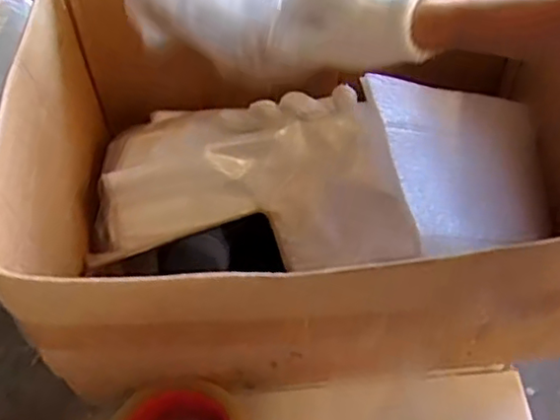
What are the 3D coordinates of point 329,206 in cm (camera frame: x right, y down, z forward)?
(4.2, -0.3, 52.9)

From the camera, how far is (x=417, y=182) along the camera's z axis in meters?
0.487

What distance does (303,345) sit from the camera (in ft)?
1.426

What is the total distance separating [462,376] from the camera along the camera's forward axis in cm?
52.1

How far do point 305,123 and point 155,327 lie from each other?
0.207m

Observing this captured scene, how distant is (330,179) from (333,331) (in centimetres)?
15.2

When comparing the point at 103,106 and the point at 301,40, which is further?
the point at 103,106

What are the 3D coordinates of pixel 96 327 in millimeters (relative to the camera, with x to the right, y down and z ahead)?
(-110, 71, 394)

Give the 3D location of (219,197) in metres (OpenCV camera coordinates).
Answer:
(-0.050, -0.011, 0.539)

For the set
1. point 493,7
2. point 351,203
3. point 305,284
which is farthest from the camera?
point 351,203

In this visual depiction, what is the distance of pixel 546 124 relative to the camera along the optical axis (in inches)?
20.99

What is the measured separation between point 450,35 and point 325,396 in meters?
0.293

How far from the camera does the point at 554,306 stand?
1.408 ft

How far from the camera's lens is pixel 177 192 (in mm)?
538

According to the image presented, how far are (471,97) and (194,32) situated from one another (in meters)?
0.241

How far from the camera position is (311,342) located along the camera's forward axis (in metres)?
0.431

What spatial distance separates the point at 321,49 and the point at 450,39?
10.1 centimetres

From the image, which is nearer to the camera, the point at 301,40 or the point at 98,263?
the point at 301,40

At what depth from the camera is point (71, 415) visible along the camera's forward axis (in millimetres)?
527

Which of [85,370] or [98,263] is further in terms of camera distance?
[98,263]

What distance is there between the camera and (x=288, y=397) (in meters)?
0.508

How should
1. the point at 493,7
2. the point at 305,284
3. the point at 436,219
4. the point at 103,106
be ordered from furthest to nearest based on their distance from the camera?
1. the point at 103,106
2. the point at 436,219
3. the point at 493,7
4. the point at 305,284

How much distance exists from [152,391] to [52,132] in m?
0.212
